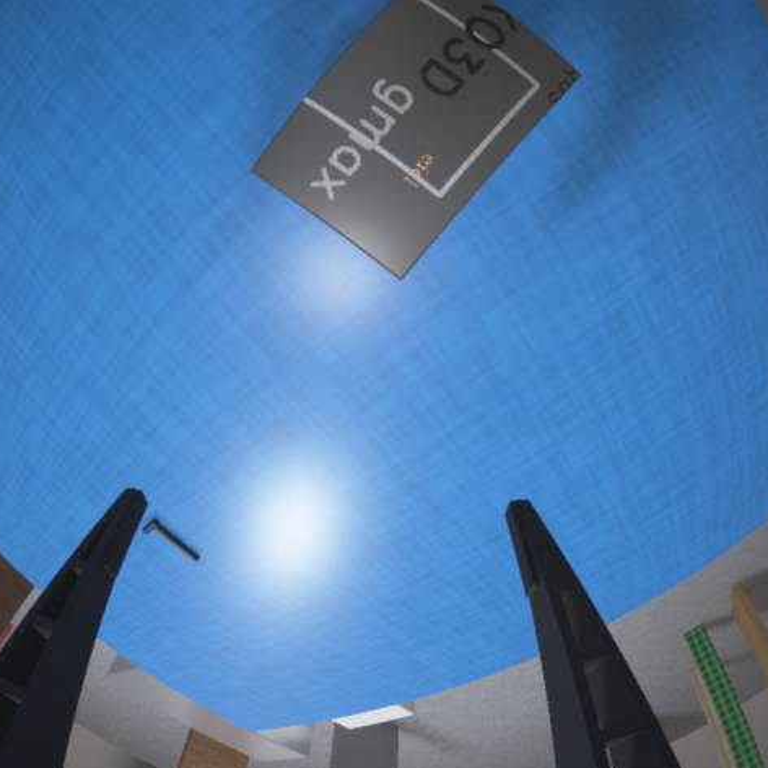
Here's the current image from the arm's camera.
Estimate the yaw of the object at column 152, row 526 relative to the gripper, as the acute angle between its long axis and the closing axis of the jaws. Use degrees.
Roughly 48 deg
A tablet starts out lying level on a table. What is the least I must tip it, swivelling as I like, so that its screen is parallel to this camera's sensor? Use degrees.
Roughly 23 deg
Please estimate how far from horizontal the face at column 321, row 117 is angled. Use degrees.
Roughly 0 deg
